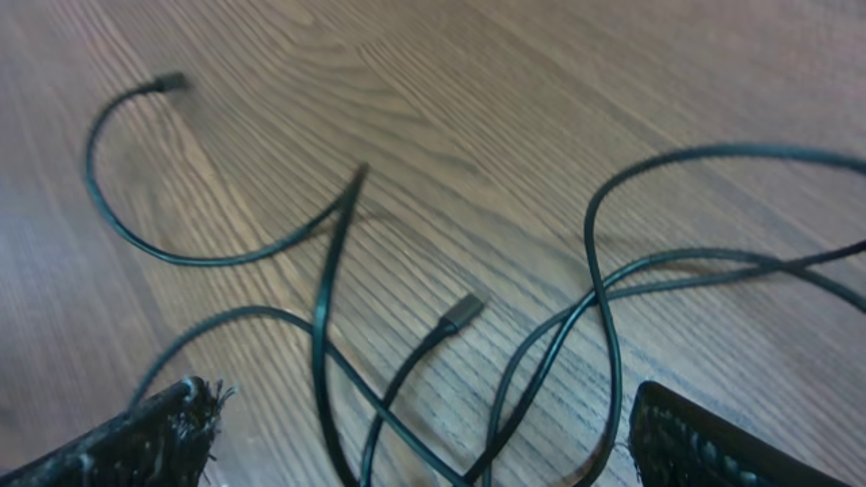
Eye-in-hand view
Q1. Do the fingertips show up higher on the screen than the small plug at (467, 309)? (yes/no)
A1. No.

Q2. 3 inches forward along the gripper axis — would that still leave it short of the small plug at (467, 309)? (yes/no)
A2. Yes.

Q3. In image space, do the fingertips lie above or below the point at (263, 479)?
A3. Above.

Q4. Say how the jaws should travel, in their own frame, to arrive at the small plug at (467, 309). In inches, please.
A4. 0.7 inches right, then 2.1 inches down, then 4.6 inches forward.

